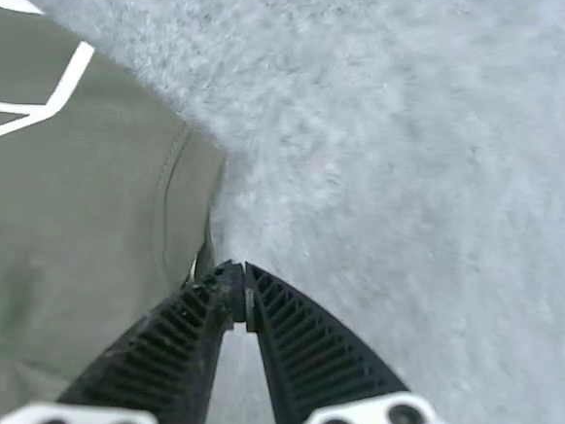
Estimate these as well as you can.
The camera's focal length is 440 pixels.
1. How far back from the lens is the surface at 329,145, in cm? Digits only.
22.4
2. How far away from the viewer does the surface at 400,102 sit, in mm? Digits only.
232
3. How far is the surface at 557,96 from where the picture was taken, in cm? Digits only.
26.6
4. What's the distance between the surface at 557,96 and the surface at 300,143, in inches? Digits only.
6.5
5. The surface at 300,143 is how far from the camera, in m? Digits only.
0.219
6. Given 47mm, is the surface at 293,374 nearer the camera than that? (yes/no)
No
